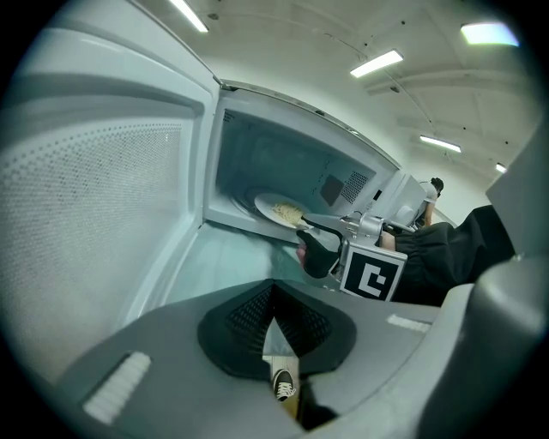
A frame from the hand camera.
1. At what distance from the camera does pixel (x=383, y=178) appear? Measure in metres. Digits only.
0.198
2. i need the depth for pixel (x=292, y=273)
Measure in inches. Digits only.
9.4
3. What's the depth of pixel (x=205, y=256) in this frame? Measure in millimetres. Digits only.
200
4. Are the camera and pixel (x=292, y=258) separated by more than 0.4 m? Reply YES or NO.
NO
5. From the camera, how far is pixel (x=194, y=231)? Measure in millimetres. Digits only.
213
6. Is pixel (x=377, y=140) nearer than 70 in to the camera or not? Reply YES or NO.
NO
